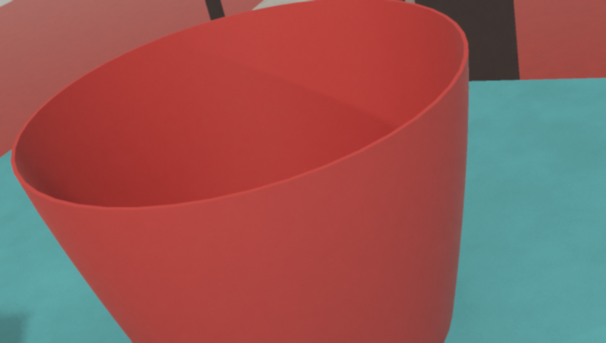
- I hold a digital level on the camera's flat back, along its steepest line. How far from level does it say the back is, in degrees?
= 61
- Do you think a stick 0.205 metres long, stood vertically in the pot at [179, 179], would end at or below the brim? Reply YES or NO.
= NO
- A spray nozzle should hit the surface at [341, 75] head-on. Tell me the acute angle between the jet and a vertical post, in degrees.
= 82
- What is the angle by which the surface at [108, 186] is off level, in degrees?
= 81
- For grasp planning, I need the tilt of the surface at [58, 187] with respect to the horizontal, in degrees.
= 83
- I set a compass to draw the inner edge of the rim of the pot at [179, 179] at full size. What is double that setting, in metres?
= 0.178
